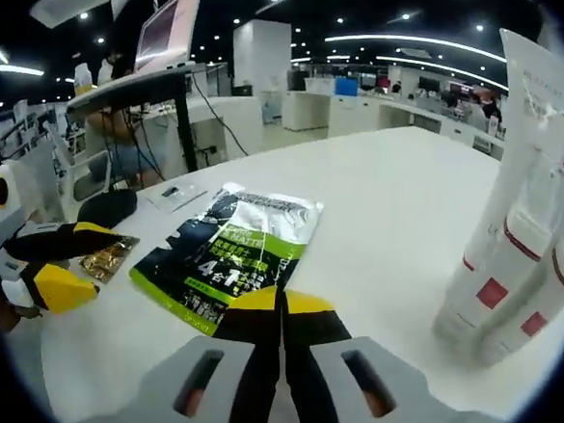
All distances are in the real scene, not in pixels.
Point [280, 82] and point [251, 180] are 481 cm apart.
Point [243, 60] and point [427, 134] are 468 cm apart.
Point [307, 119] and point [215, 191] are 346 cm apart.
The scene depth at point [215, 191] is 25 cm.
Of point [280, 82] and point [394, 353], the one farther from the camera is point [280, 82].
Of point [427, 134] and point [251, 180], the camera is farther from point [427, 134].
